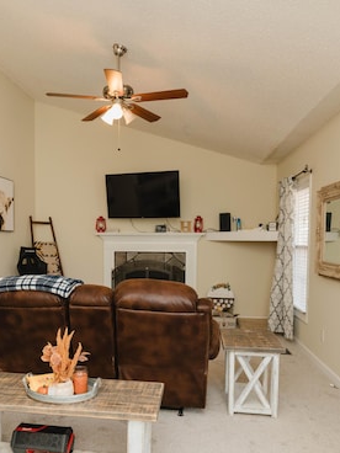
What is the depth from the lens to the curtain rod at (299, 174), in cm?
444.5
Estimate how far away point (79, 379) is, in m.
1.990
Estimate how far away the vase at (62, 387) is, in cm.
195.0
